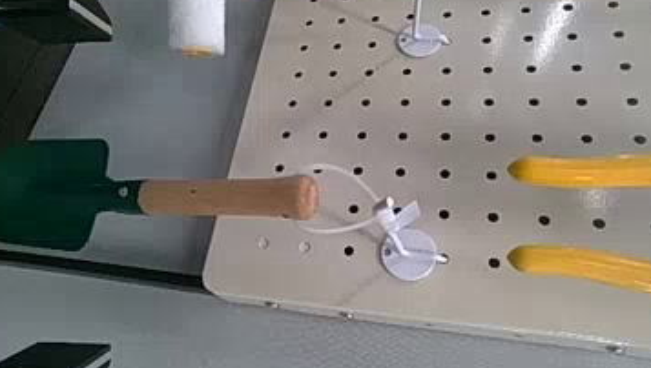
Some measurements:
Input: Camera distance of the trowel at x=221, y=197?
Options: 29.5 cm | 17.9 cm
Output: 17.9 cm
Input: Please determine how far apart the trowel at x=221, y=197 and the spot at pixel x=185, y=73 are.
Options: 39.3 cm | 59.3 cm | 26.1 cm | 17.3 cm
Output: 26.1 cm
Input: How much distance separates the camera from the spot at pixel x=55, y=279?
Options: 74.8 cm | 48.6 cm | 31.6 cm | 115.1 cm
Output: 31.6 cm
